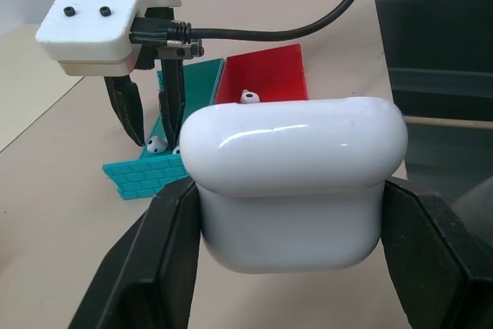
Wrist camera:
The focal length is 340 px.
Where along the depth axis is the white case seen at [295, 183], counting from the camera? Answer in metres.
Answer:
0.076
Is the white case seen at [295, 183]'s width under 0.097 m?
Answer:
Yep.
